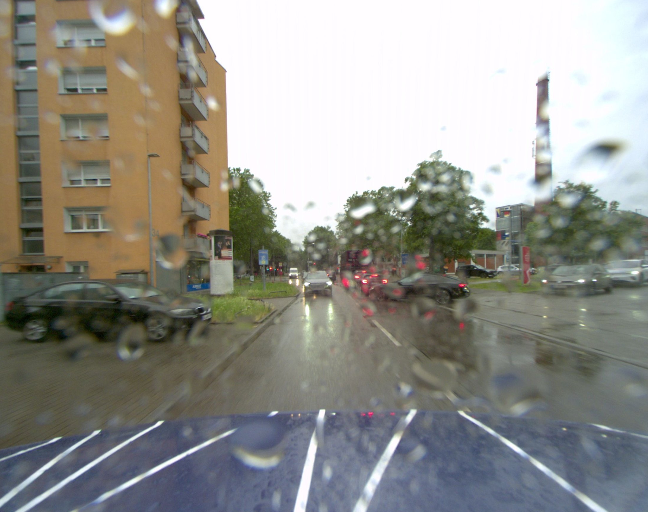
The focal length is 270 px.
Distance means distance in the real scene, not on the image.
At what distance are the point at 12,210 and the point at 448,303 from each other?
2507cm

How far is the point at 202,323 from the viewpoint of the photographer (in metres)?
6.51

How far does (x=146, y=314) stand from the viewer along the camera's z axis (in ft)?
19.1

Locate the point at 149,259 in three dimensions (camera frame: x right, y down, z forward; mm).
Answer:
(-10470, 242, 16184)

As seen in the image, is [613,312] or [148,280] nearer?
[613,312]

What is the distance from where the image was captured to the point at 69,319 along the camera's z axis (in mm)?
5879

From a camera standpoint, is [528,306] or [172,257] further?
[172,257]

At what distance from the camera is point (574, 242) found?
2535cm

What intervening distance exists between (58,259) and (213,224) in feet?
37.5

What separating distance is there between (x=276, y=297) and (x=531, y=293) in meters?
14.5

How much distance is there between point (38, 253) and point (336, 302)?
60.4 ft

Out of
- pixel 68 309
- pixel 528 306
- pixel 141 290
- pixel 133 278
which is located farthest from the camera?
pixel 133 278

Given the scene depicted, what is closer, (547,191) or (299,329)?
(299,329)

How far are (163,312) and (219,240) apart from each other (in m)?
10.7

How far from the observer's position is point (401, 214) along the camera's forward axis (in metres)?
16.5

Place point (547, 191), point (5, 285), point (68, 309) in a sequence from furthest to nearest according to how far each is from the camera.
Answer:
point (547, 191), point (5, 285), point (68, 309)

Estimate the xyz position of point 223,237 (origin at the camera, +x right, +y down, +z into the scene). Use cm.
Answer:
(-606, -103, 1634)

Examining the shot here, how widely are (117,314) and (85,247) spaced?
14422 millimetres

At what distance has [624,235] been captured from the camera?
2819cm

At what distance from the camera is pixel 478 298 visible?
552 inches

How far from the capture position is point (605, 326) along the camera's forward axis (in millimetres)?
7226

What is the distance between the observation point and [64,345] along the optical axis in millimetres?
6294

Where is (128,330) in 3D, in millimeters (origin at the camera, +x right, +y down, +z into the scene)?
(-4334, 1660, 5851)
